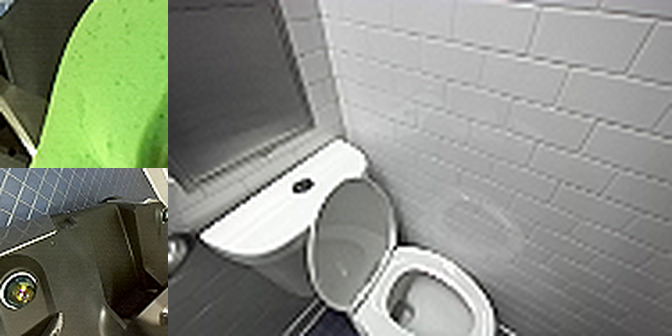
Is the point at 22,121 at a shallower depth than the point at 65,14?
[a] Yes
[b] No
a
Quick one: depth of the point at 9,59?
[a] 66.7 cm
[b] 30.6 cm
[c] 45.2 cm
c
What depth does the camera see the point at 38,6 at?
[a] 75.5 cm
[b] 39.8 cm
b
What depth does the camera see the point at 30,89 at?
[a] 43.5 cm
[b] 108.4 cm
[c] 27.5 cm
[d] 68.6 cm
a
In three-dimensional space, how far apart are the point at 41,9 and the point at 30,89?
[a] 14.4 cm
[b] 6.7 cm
a
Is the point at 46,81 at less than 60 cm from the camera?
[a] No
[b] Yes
b
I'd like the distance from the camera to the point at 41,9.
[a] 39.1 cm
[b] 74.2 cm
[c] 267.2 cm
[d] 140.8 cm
a
